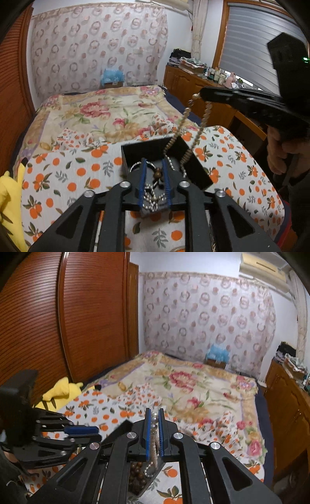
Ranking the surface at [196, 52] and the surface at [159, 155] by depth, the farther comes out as the surface at [196, 52].
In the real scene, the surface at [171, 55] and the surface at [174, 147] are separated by 2182 mm, point to point.
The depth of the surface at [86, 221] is 43 mm.
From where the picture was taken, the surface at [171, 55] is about 1866 mm away.
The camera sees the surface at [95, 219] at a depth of 51 mm.
